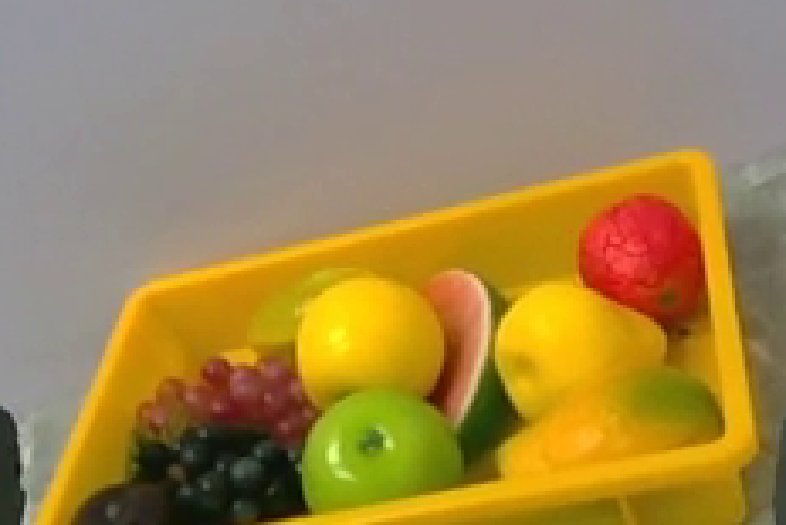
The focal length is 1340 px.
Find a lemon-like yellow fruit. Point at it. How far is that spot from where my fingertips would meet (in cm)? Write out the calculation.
Where the fingertips would meet: at (389, 447), depth: about 14.9 cm
Lemon-like yellow fruit: at (564, 337), depth: about 66.7 cm
Ahead = object depth - fingertip depth = 66.7 - 14.9 = 51.8 cm
Right of the fingertips: about 6.9 cm
Down from the fingertips: about 0.9 cm
Total distance = sqrt(ahead^2 + right^2 + down^2) = sqrt(51.8^2 + 6.9^2 + 0.9^2) = 52.3 cm
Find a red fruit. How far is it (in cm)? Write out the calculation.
Pixel: (638, 255)
Opposite edges: (626, 303), (673, 205)
Size in the image = sqrt((673 - 626)^2 + (303 - 205)^2) = 109 px
Actual size: about 6.0 cm
Depth = focal length * actual size / size in the image = 1340 * 6.0 / 109 = 73.8 cm
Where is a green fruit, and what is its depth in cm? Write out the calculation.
Pixel: (384, 442)
Opposite edges: (304, 461), (453, 429)
Size in the image = sqrt((453 - 304)^2 + (461 - 429)^2) = 152 px
Actual size: about 7.4 cm
Depth = focal length * actual size / size in the image = 1340 * 7.4 / 152 = 65.2 cm
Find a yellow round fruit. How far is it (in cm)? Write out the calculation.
Pixel: (367, 330)
Opposite edges: (297, 345), (442, 330)
Size in the image = sqrt((442 - 297)^2 + (345 - 330)^2) = 146 px
Actual size: about 7.8 cm
Depth = focal length * actual size / size in the image = 1340 * 7.8 / 146 = 71.6 cm
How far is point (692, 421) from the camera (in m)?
0.607
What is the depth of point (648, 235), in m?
0.704
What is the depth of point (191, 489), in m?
0.697
